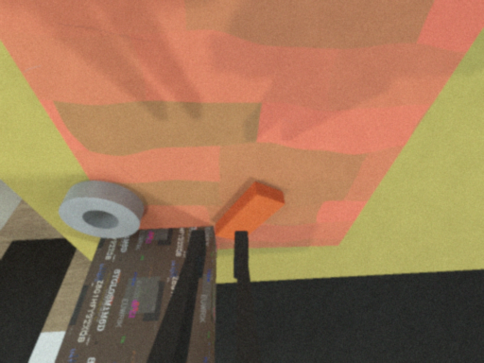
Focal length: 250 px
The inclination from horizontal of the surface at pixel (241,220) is 0°.
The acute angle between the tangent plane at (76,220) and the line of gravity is 90°.
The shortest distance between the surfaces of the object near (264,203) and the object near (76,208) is 8 centimeters.
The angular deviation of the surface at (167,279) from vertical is 0°.
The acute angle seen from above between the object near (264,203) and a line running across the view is 59°.
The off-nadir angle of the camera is 48°.
